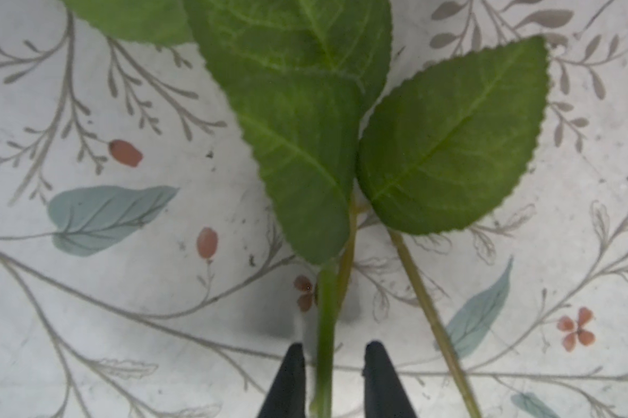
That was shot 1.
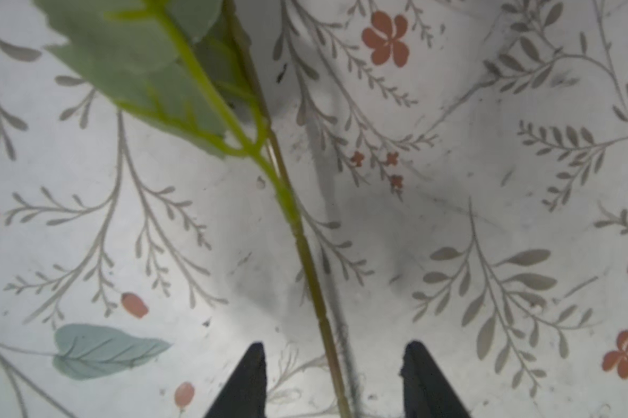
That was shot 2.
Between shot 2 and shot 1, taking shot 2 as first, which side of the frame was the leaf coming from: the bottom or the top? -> the bottom
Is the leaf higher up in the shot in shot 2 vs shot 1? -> no
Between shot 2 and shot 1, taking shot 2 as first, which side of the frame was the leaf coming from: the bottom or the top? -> the bottom
